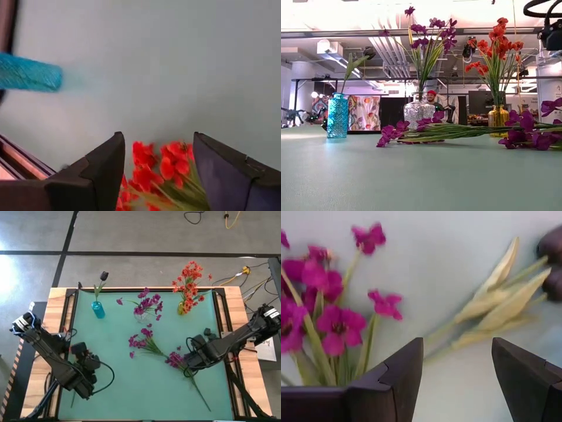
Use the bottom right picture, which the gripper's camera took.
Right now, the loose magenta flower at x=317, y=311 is 12.1 cm from the gripper tips.
